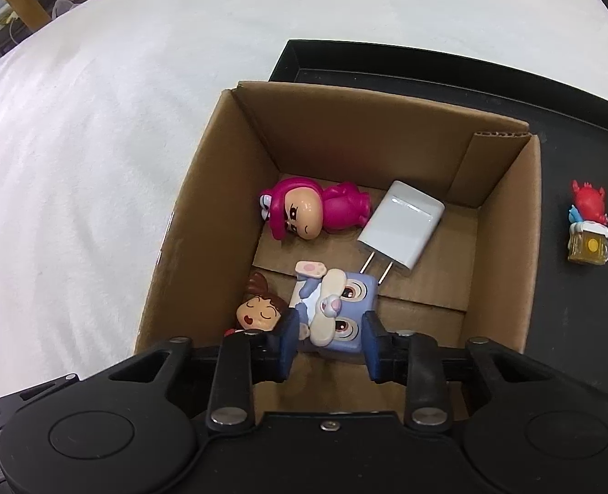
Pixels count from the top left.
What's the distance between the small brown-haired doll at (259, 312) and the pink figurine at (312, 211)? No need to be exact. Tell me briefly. 0.07 meters
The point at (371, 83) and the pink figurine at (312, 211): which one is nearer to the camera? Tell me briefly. The pink figurine at (312, 211) is closer to the camera.
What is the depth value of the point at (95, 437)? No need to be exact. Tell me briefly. It's about 0.05 meters away.
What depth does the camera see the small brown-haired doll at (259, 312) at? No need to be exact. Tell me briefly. Maybe 0.19 meters.
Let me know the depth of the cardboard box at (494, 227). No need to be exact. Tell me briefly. It's roughly 0.17 meters from the lens.
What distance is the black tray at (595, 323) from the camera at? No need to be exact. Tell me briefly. About 0.18 meters from the camera.
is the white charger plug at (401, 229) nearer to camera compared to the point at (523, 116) yes
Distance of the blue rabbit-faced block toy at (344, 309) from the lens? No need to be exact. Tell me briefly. 0.18 meters.
